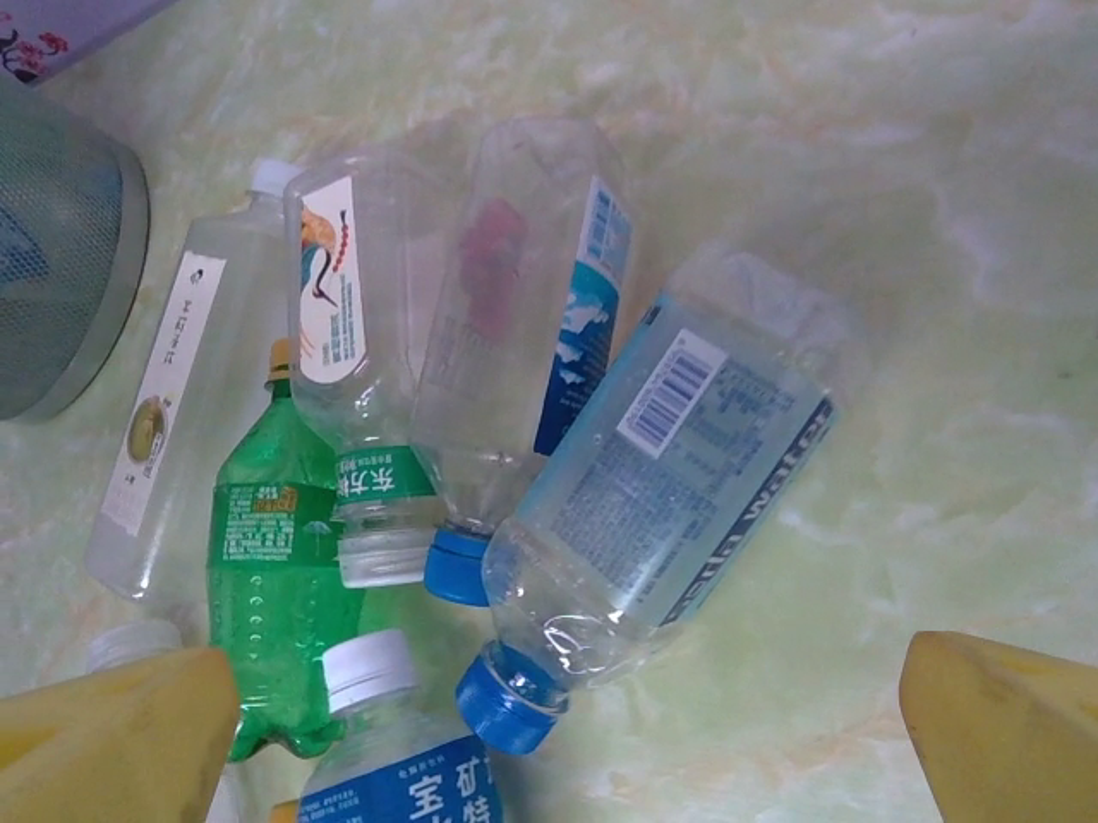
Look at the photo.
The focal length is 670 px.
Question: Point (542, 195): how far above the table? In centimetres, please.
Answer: 5.1 cm.

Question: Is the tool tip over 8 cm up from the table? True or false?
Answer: True.

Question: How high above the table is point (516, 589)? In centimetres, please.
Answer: 5.5 cm.

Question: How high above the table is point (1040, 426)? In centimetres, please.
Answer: 0.0 cm.

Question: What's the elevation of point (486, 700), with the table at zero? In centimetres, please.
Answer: 4.1 cm.

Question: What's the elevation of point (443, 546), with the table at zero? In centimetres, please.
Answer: 4.1 cm.

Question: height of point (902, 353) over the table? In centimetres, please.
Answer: 0.0 cm.

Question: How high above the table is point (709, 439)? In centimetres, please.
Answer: 5.6 cm.

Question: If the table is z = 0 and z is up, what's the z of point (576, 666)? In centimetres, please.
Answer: 5.1 cm.

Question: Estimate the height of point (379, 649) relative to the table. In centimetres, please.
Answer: 3.9 cm.

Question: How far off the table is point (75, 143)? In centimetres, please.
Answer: 4.4 cm.

